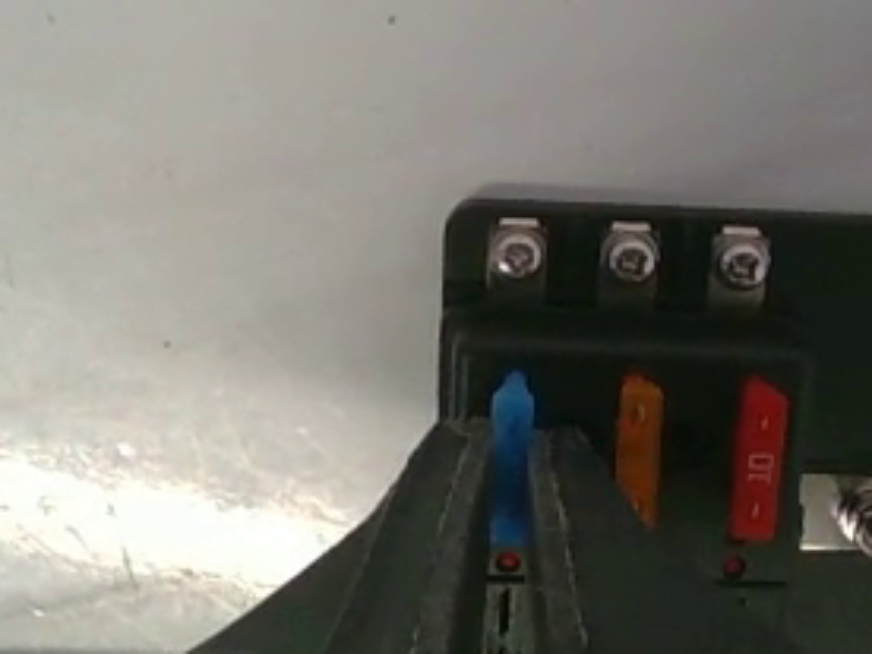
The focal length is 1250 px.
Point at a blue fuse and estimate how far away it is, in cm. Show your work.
Pixel: (510, 402)
Endpoints: (511, 374), (511, 545)
Size in pixels = 545 - 374 = 171 px
Real size ≈ 2.0 cm
Depth = focal length × real size / size in pixels = 1250 × 2.0 / 171 = 14.6 cm
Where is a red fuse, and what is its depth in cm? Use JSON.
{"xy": [763, 405], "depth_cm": 15.5}
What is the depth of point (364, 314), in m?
0.173
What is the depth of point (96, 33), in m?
0.162
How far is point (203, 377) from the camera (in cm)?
17.5
